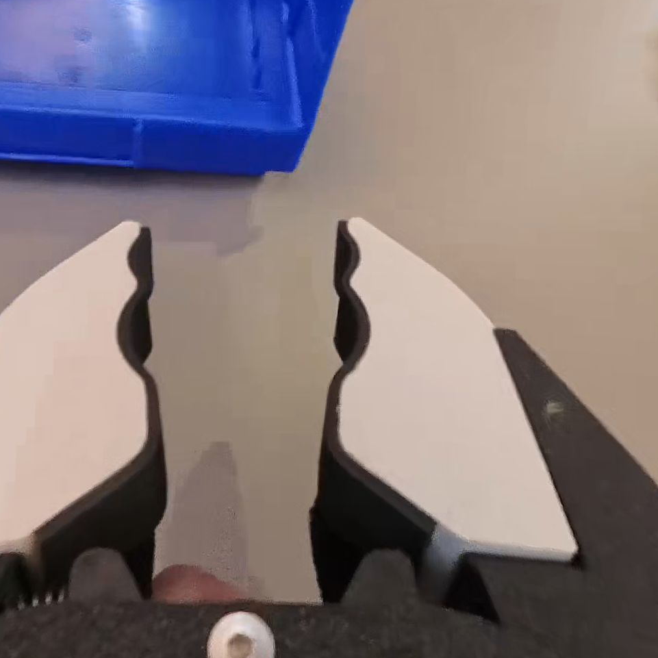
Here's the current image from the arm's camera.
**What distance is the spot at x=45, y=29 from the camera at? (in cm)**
25.1 cm from the camera.

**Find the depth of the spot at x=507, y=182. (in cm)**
About 28.5 cm.

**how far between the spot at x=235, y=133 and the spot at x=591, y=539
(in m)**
I'd say 0.173 m.

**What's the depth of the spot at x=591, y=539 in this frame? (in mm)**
The camera is 70 mm from the spot at x=591, y=539.

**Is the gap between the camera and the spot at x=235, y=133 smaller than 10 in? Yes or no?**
yes

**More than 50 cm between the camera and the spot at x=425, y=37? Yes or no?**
no

